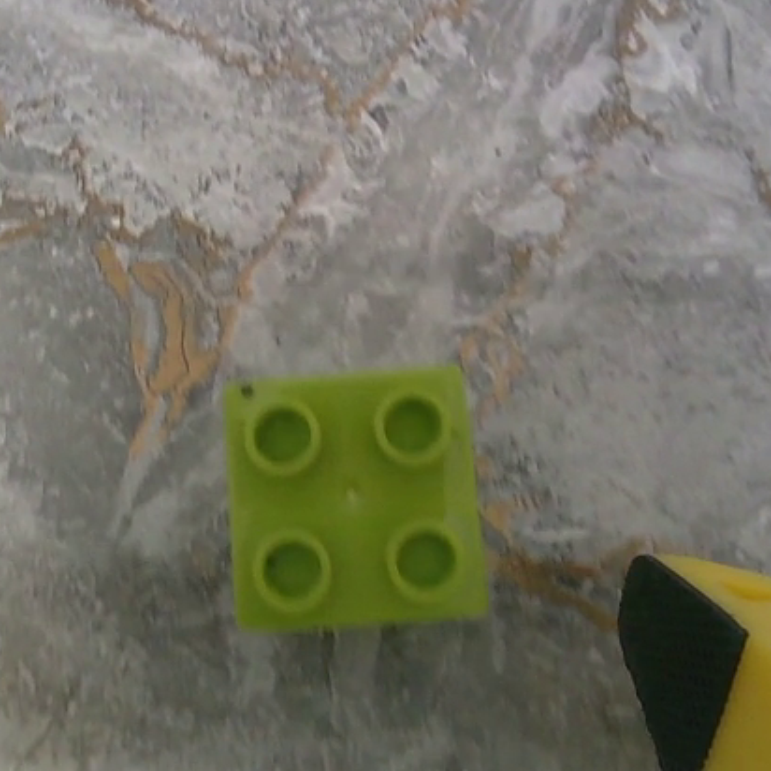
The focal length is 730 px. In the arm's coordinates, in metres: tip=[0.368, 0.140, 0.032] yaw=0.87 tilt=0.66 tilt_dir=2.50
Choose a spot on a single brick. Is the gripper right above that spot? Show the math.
Single brick: at (354, 496)
Where the gripper would land: (304, 599)
Error right in the image ≈ 0.006 m
Error up in the image ≈ 0.013 m
Image right, in the arm's axes = (cos(yaw), sin(yaw)) = (cos(0.87), sin(0.87)) = (0.645, 0.764)
Image up, in the arm's axes = (-sin(yaw), cos(yaw)) = (-0.764, 0.645)
Move = error right × image right + error up × image up = 0.006 × (0.645, 0.764) + 0.013 × (-0.764, 0.645) = (-0.006, 0.013) m
New position = tip + move = (0.368, 0.140) + (-0.006, 0.013) = (0.362, 0.153) m
Length of the move = √((-0.006)² + 0.013²) = 0.014 m
Lined up (within 0.02 m)? 0.014 < 0.02, so yes
